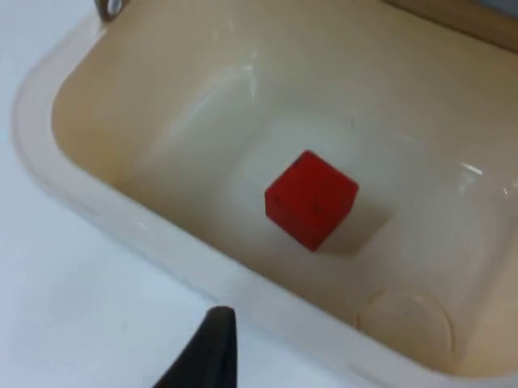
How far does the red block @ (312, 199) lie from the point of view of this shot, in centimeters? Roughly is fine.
It's 35 cm away.
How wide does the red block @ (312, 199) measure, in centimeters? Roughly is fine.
Around 6 cm across.
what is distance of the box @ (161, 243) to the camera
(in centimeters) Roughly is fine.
I'd estimate 25 cm.
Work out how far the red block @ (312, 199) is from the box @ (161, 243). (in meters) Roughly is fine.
approx 0.14 m
